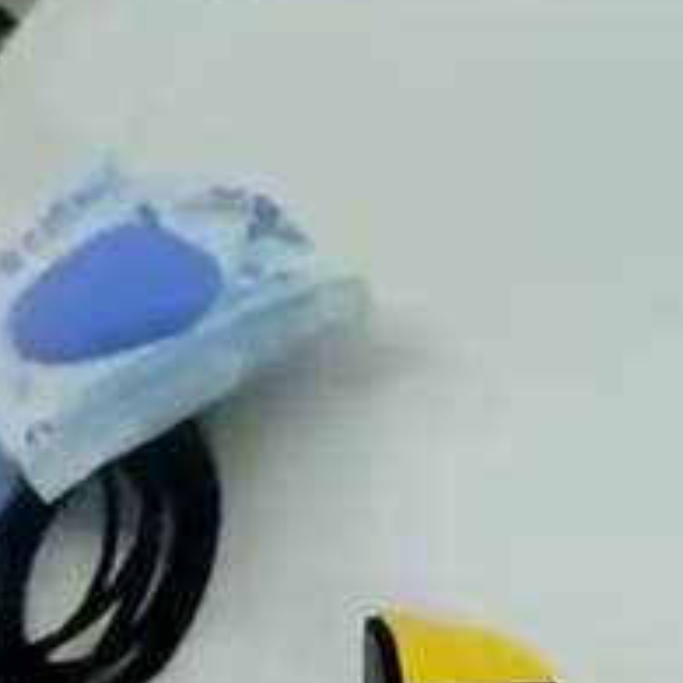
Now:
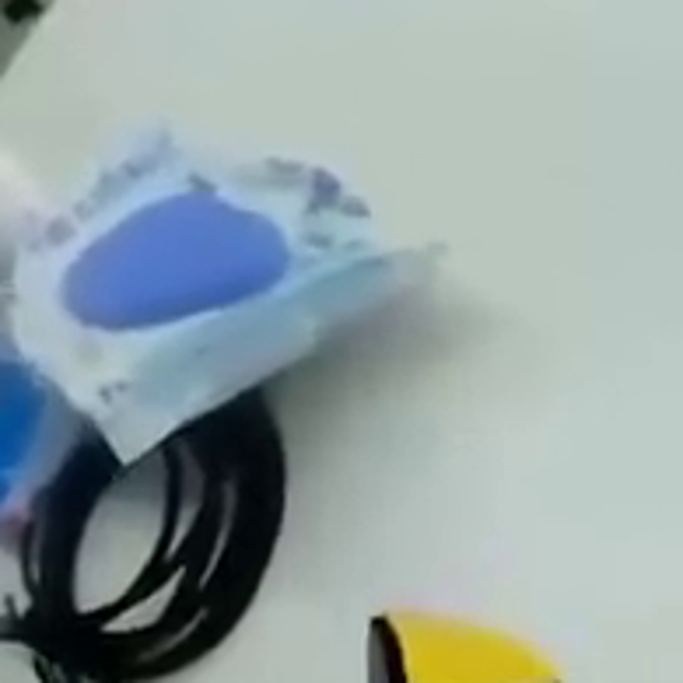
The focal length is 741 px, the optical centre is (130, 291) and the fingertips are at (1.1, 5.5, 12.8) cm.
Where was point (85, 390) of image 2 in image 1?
[15, 431]
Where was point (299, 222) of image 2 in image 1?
[237, 251]
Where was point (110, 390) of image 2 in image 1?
[35, 431]
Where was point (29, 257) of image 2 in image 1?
out of view
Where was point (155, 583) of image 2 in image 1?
[94, 614]
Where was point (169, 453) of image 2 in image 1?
[108, 484]
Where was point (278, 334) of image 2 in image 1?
[204, 372]
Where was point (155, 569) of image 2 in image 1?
[95, 600]
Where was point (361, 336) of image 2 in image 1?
[293, 368]
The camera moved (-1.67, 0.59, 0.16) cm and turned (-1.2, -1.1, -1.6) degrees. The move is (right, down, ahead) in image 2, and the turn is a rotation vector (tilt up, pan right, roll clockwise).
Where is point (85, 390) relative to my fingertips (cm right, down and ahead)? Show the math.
Same point in image 1: (15, 431)
Lens distortion: small
Corrected for the turn = (15, 431) rotated by (1.2, 1.1, 1.6) degrees = (26, 412)
Parallax in x = 26 - 85 = -59 px
Pixels from centre = 26 - 130 = -104 px
Depth = (focal length × move right - pixels from centre × move ahead) / parallax = (741 × (-1.67) - (-104) × 0.16) / (-59) = (-1237.47 - (-16.64)) / (-59) = -1220.83 / (-59) = 20.7 cm
Right of the camera = (x - centre x) × depth / focal length = (85 - 130) × 20.7 / 741 = -1.3 cm
Down from the camera = (y - centre y) × depth / focal length = (390 - 291) × 20.7 / 741 = 2.8 cm
Offset = (right, down, depth) - fingertips = (-1.3, 2.8, 20.7) - (1.1, 5.5, 12.8) = (-2.4, -2.7, 7.9) cm
If I closed now, would that point be between the fingertips? no
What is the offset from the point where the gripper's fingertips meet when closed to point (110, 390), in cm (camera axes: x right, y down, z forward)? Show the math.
Same point in image 1: (35, 431)
Lens distortion: small
Corrected for the turn = (35, 431) rotated by (1.2, 1.1, 1.6) degrees = (46, 412)
Parallax in x = 46 - 110 = -64 px
Pixels from centre = 46 - 130 = -84 px
Depth = (focal length × move right - pixels from centre × move ahead) / parallax = (741 × (-1.67) - (-84) × 0.16) / (-64) = (-1237.47 - (-13.44)) / (-64) = -1224.03 / (-64) = 19.1 cm
Right of the camera = (x - centre x) × depth / focal length = (110 - 130) × 19.1 / 741 = -0.5 cm
Down from the camera = (y - centre y) × depth / focal length = (390 - 291) × 19.1 / 741 = 2.6 cm
Offset = (right, down, depth) - fingertips = (-0.5, 2.6, 19.1) - (1.1, 5.5, 12.8) = (-1.6, -2.9, 6.3) cm
If I closed now, would that point be between the fingertips? no
